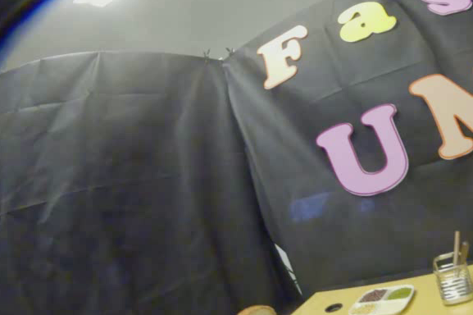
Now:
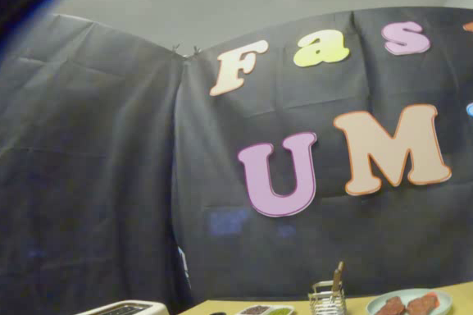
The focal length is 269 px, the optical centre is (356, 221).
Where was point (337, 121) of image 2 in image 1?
[413, 88]
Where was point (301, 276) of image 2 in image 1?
[411, 252]
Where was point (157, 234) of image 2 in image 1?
[252, 234]
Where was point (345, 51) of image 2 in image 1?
[391, 19]
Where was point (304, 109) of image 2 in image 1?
[373, 82]
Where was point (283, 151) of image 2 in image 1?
[364, 128]
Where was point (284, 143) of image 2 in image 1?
[363, 119]
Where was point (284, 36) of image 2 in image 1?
[319, 17]
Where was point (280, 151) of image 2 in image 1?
[361, 128]
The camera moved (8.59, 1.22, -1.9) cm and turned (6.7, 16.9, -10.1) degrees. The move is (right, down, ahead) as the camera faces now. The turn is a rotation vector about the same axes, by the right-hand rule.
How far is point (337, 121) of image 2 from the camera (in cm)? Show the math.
In image 1: (413, 88)
Lens distortion: too large to triangulate
Depth by eye ≈ 89.7 cm
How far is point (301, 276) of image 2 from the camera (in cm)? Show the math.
In image 1: (411, 252)
Lens distortion: too large to triangulate
Depth by eye ≈ 91.4 cm
